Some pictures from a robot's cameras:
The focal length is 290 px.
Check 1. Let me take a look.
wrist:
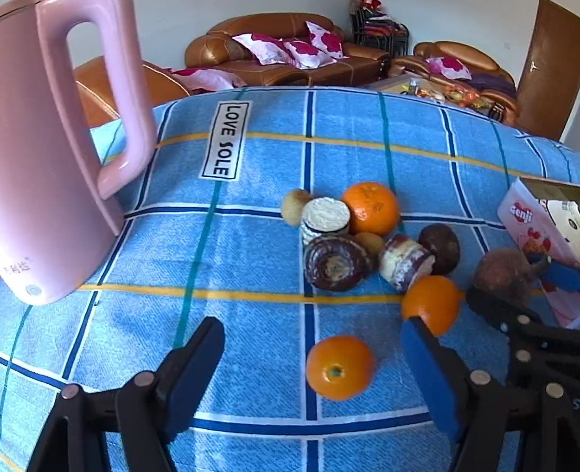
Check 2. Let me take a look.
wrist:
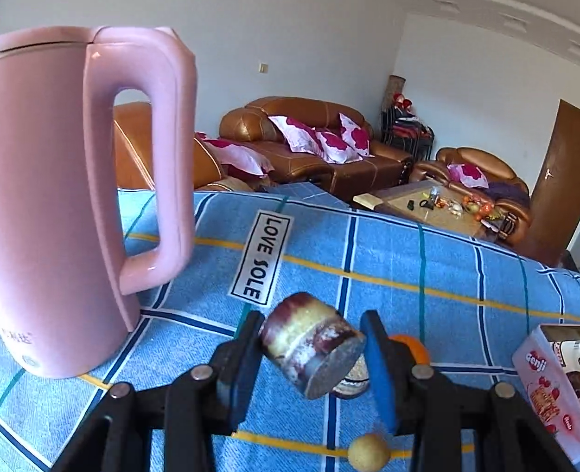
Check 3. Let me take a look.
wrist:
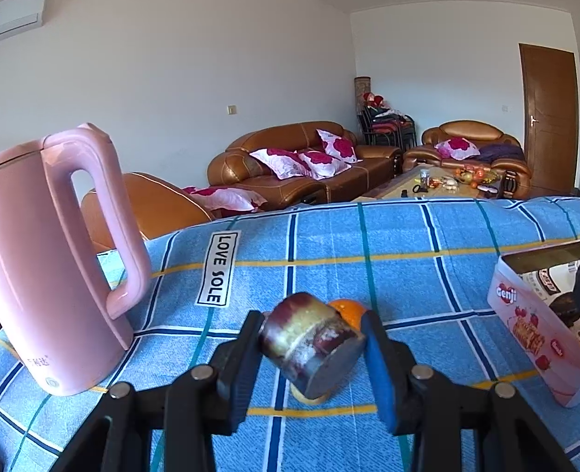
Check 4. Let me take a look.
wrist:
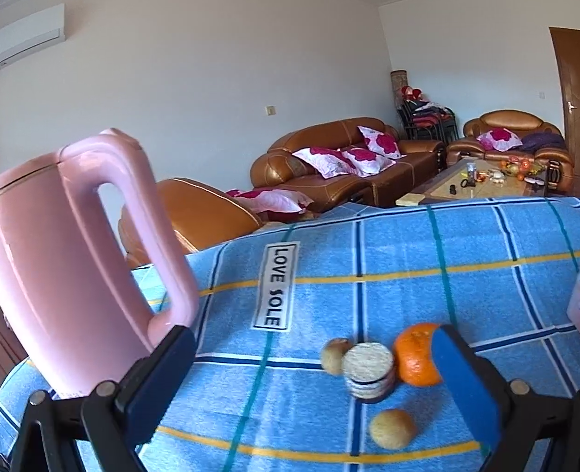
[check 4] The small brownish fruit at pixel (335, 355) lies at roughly 18.5cm from the camera.
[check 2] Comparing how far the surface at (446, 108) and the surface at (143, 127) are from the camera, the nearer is the surface at (143, 127).
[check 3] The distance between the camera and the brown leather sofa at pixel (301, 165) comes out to 224.9cm.
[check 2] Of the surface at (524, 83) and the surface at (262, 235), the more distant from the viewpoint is the surface at (524, 83).
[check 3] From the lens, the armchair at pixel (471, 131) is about 293.0cm away.
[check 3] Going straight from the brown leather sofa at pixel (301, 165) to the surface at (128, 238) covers 213.3cm.
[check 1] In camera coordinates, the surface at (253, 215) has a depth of 22.5cm.
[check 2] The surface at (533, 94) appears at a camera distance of 245.1cm.
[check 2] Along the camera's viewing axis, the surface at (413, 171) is 308.2cm out.
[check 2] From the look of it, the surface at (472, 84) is 302.5cm from the camera.
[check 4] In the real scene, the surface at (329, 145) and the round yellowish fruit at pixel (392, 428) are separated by 265.7cm, point to point.
